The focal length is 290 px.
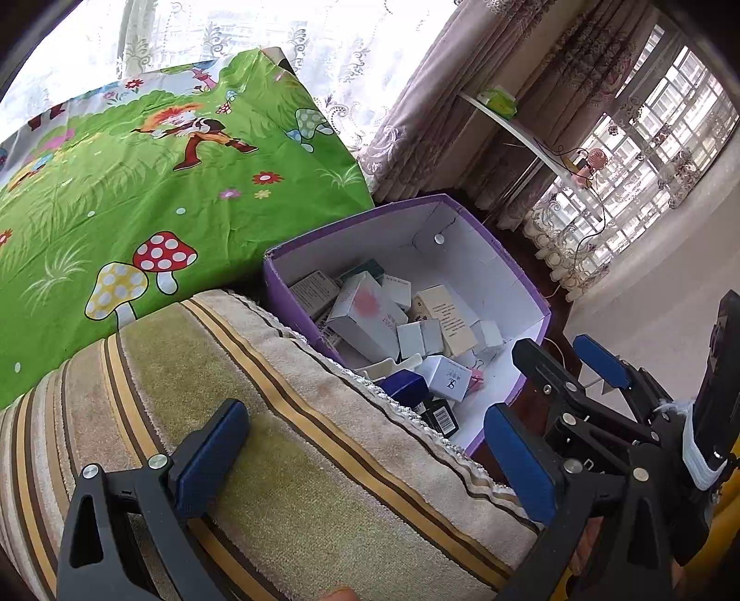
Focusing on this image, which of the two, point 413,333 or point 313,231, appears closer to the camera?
point 313,231

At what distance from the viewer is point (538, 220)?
57.44 inches

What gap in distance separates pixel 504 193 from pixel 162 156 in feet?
5.259

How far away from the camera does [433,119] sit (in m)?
0.846

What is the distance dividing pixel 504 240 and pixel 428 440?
5.686 feet

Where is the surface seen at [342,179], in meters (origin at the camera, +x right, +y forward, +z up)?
(-0.029, 0.329, 0.178)

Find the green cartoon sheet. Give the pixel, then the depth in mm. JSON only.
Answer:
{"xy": [153, 185], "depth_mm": 228}

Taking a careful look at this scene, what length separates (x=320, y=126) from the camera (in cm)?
32.8

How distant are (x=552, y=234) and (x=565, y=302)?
43.5cm

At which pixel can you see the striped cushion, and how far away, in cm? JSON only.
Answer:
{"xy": [287, 430], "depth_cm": 10.1}

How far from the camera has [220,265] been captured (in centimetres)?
21.6

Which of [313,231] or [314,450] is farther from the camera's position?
[313,231]

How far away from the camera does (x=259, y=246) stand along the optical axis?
237mm

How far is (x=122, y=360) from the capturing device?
0.105 metres

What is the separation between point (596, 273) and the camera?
1.257 m

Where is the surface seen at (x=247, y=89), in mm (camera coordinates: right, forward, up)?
(-202, 339, 396)

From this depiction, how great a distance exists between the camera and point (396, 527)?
78 millimetres

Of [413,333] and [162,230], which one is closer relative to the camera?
[162,230]

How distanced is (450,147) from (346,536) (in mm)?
1434
